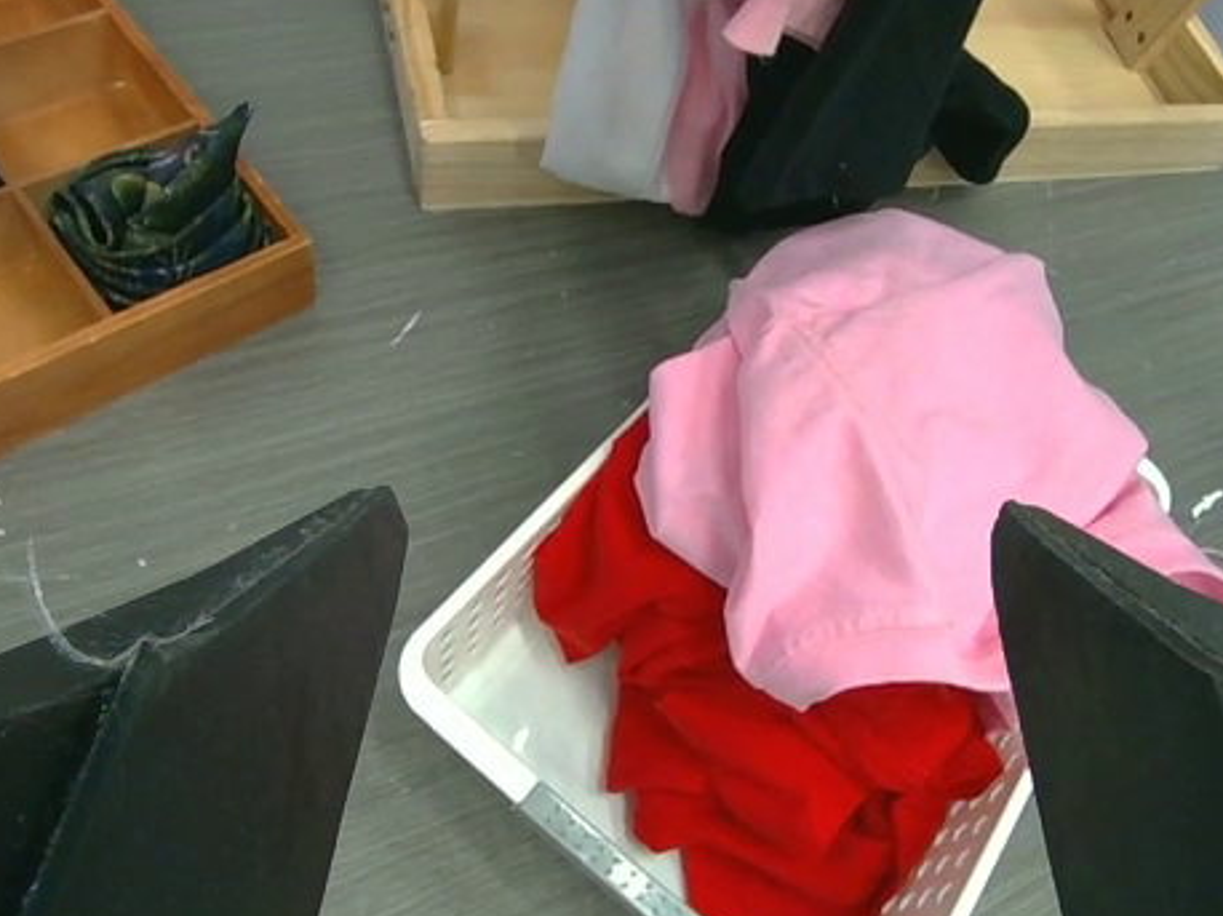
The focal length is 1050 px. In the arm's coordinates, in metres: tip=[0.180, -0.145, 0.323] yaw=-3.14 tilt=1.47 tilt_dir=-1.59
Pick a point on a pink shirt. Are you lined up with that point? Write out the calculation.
Pink shirt: at (885, 388)
Where the gripper would land if lowered straight down: (500, 879)
Error right in the image ≈ 0.099 m
Error up in the image ≈ 0.134 m
Image right, in the arm's axes = (cos(yaw), sin(yaw)) = (cos(-3.14), sin(-3.14)) = (-1.000, -0.002)
Image up, in the arm's axes = (-sin(yaw), cos(yaw)) = (0.002, -1.000)
Move = error right × image right + error up × image up = 0.099 × (-1.000, -0.002) + 0.134 × (0.002, -1.000) = (-0.099, -0.134) m
Target = tip + move = (0.180, -0.145) + (-0.099, -0.134) = (0.081, -0.279) m
Length of the move = √((-0.099)² + (-0.134)²) = 0.167 m
Lined up (within 0.02 m)? 0.167 ≥ 0.02, so no
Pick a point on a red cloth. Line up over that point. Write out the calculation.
Red cloth: at (802, 815)
Where the gripper would land if lowered straight down: (500, 879)
Error right in the image ≈ 0.103 m
Error up in the image ≈ 0.018 m
Image right, in the arm's axes = (cos(yaw), sin(yaw)) = (cos(-3.14), sin(-3.14)) = (-1.000, -0.002)
Image up, in the arm's axes = (-sin(yaw), cos(yaw)) = (0.002, -1.000)
Move = error right × image right + error up × image up = 0.103 × (-1.000, -0.002) + 0.018 × (0.002, -1.000) = (-0.103, -0.018) m
Target = tip + move = (0.180, -0.145) + (-0.103, -0.018) = (0.077, -0.163) m
Length of the move = √((-0.103)² + (-0.018)²) = 0.105 m
Already lined up (within 0.02 m)? 0.105 ≥ 0.02, so no
